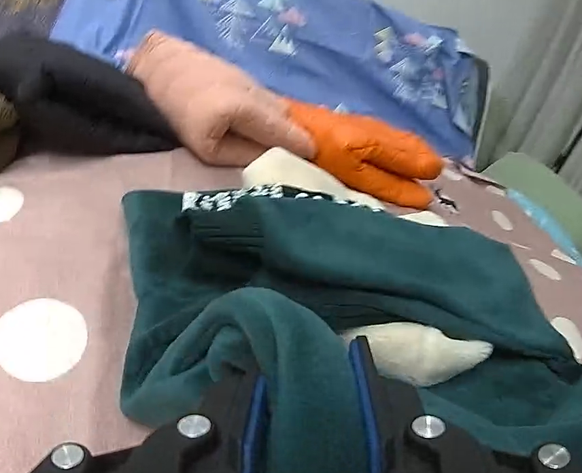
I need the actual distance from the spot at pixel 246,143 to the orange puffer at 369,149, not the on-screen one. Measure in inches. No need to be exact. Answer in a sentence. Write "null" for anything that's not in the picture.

From the spot at pixel 246,143 to the orange puffer at 369,149 it is 7 inches.

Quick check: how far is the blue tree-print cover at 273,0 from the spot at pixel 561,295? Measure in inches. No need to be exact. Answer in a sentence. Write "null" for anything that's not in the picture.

The blue tree-print cover at 273,0 and the spot at pixel 561,295 sit about 44 inches from each other.

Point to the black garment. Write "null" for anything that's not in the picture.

77,101

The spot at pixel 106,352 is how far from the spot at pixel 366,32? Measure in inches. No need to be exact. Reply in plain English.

Straight-line distance, the spot at pixel 366,32 to the spot at pixel 106,352: 51 inches.

